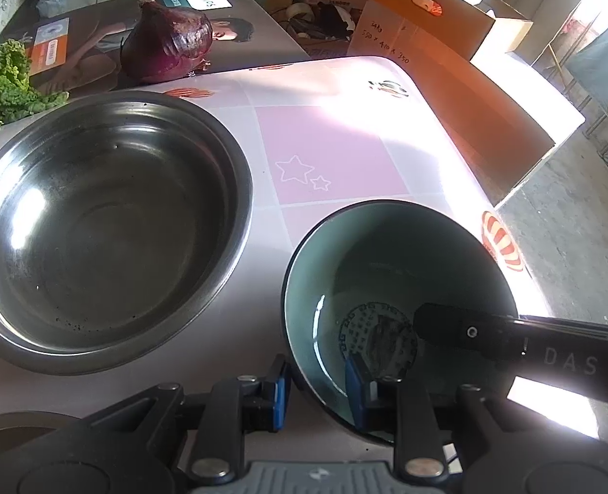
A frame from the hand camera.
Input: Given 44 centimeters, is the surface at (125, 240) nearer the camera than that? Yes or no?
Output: yes
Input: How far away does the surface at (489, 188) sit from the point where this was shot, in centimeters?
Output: around 74.3 centimeters
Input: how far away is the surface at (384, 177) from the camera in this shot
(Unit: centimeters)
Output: around 26.6 centimeters
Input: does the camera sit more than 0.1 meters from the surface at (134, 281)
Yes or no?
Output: yes
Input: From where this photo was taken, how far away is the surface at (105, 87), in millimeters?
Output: around 334 millimeters
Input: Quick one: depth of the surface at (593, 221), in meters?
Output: around 1.190 meters
